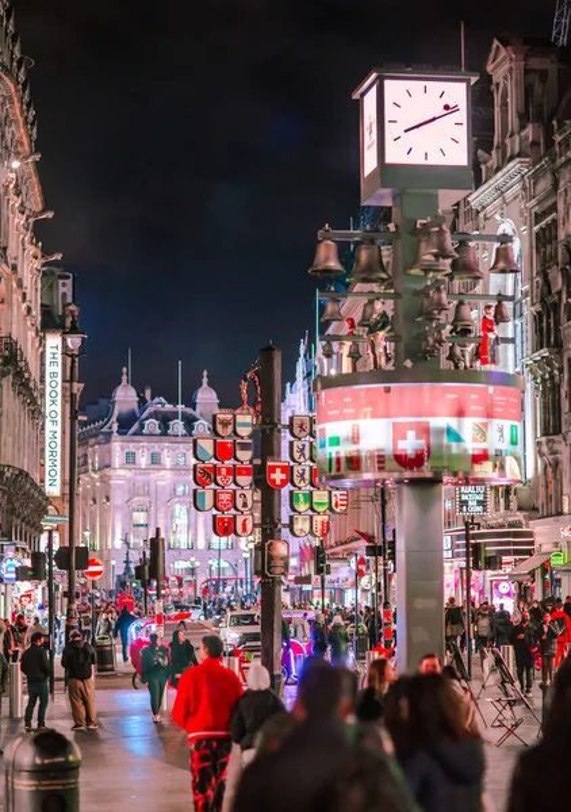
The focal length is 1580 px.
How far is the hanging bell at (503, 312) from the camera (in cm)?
2200.0
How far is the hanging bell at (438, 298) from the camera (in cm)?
2017.2
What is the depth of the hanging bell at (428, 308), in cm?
2028.1
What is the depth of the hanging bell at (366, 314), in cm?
2228.1
